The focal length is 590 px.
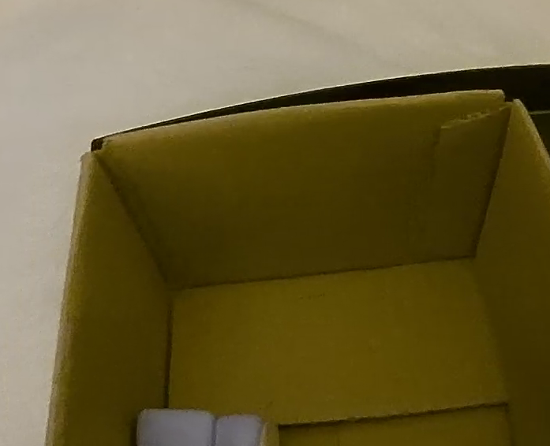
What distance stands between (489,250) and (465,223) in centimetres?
1.5

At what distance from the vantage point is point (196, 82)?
14.84 inches

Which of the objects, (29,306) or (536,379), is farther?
(29,306)

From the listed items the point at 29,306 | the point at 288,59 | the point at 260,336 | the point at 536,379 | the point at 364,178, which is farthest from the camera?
the point at 288,59

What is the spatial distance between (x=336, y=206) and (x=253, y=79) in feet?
0.581

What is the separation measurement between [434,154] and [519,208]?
0.113ft

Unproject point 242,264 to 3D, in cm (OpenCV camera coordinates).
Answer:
(-1.3, 1.7, 24.3)

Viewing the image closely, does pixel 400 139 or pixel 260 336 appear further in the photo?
pixel 260 336

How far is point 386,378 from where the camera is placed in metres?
0.219

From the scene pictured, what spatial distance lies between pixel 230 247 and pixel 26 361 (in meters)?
0.118

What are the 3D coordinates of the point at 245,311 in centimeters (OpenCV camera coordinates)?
(-1.2, 3.7, 24.5)

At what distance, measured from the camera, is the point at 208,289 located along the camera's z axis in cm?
25.4

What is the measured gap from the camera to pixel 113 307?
18.4 cm

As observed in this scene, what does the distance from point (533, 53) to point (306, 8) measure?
0.541ft

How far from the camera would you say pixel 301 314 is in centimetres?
24.1

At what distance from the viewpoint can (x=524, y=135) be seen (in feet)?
0.576

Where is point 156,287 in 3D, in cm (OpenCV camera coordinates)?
(-4.8, 2.6, 23.3)

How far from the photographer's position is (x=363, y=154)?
0.200 metres

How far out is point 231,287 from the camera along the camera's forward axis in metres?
0.253

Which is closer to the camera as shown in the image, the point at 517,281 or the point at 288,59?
the point at 517,281

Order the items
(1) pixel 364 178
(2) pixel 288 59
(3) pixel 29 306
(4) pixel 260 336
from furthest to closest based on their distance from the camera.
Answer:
(2) pixel 288 59 > (3) pixel 29 306 > (4) pixel 260 336 > (1) pixel 364 178

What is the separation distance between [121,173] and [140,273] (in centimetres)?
4.1

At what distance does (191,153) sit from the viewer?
19.6 cm
